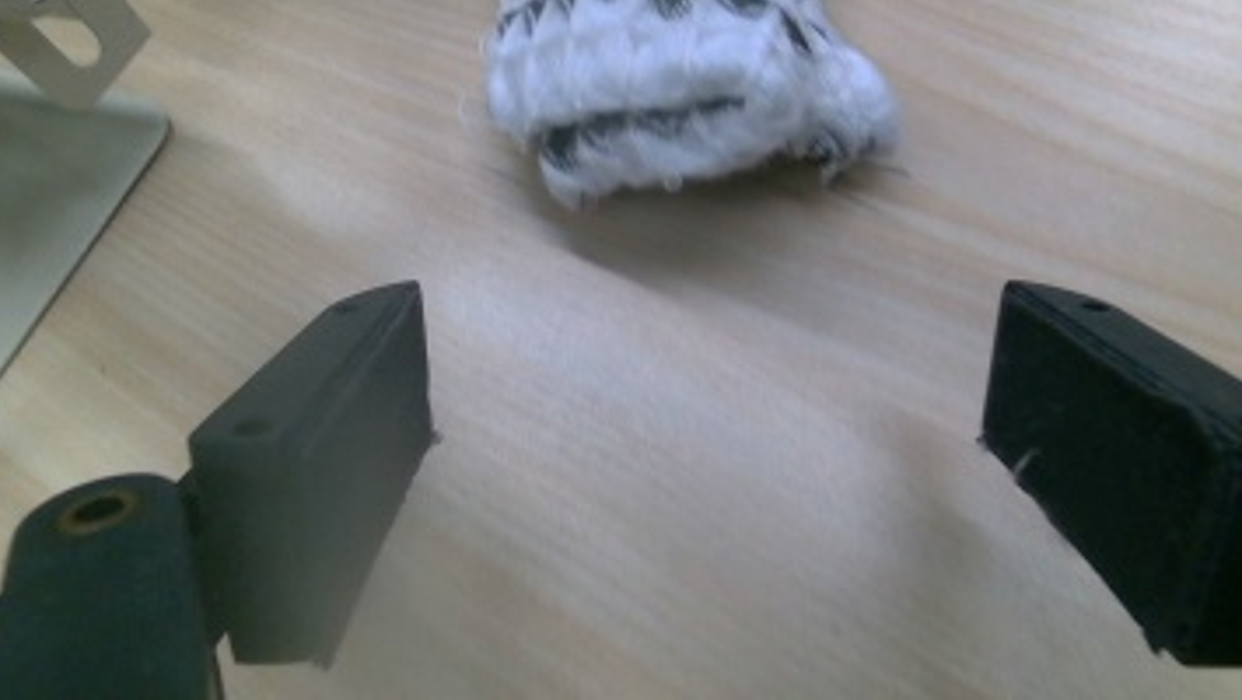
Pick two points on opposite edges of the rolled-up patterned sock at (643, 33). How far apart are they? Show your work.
Actual size ≈ 6.6 cm
Endpoints: (491, 33), (837, 33)
Size in the image = 837 − 491 = 346 px
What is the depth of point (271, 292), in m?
0.141
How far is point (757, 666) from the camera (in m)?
0.109
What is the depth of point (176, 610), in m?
0.050
